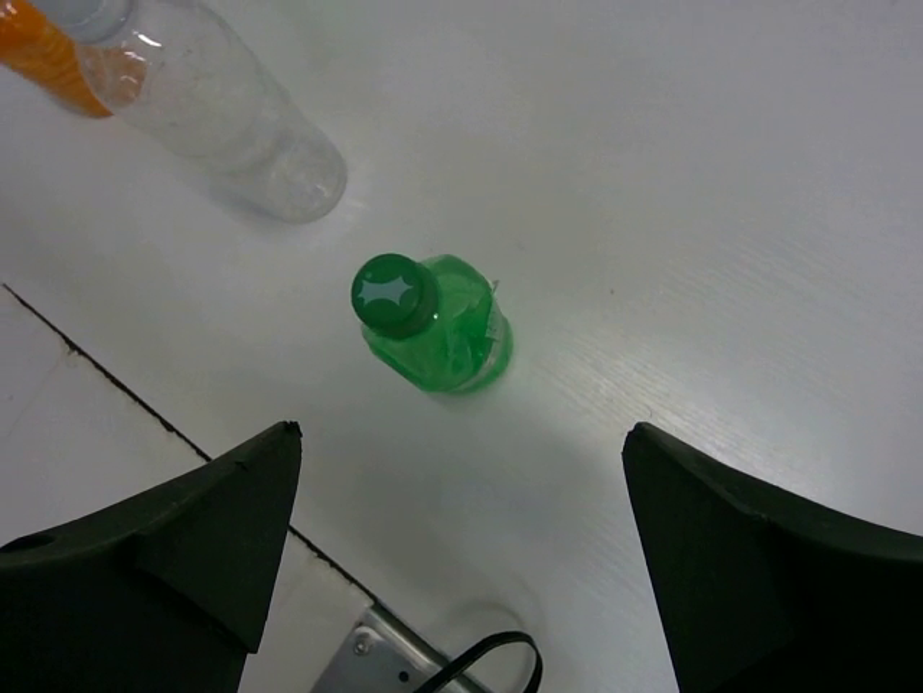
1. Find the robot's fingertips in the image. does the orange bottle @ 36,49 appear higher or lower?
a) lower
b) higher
b
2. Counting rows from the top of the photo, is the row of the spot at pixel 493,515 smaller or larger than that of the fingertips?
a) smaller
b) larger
b
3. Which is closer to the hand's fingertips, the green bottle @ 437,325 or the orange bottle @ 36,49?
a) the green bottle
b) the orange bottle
a
